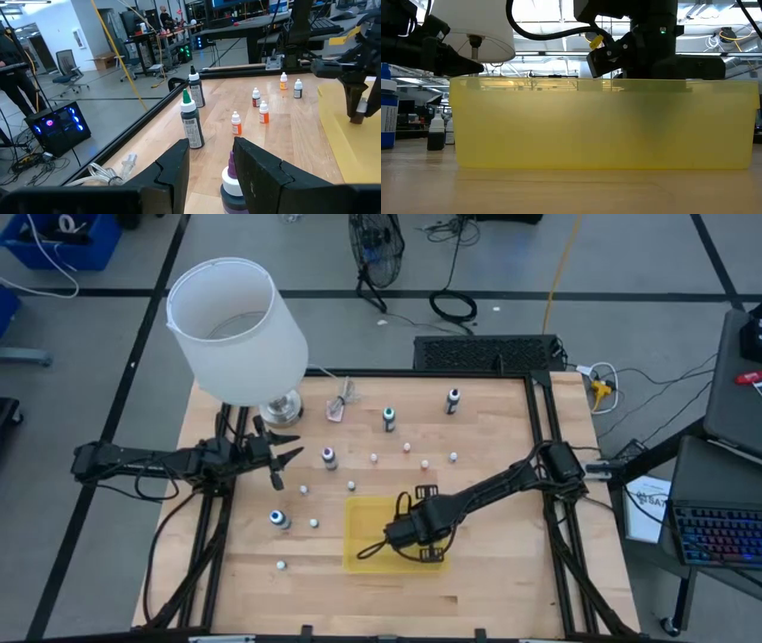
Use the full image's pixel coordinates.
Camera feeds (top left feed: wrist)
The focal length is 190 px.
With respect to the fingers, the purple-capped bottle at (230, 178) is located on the right.
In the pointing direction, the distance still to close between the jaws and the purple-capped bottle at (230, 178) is 7.8 centimeters.
